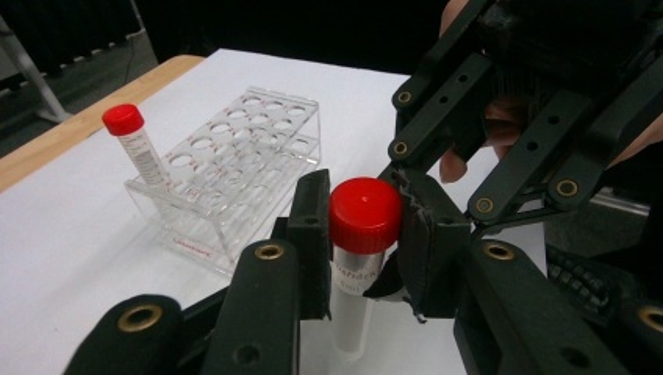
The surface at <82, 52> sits 200 cm from the camera.
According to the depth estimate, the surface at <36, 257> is 28 cm from the camera.
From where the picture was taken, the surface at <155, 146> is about 39 cm away.
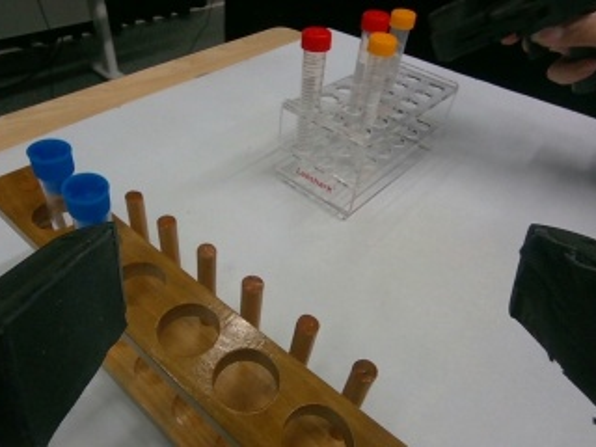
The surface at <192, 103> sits 44 cm from the camera.
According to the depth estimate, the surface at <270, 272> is 28 cm from the camera.
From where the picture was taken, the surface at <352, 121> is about 31 cm away.
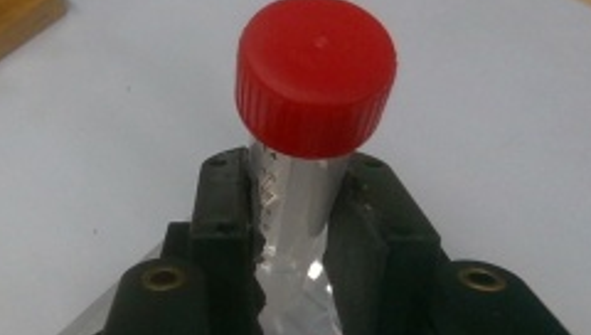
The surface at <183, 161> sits 20 cm from the camera.
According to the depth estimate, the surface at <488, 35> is 25 cm from the camera.
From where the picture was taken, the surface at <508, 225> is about 20 cm away.
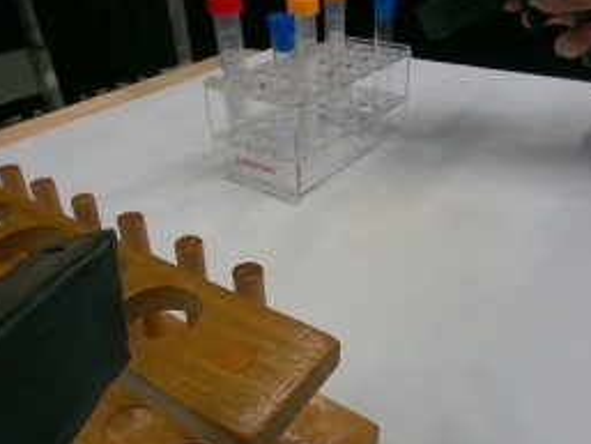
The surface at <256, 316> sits 13 cm from the camera.
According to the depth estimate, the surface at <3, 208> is 19 cm from the camera.
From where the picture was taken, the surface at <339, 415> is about 18 cm away.
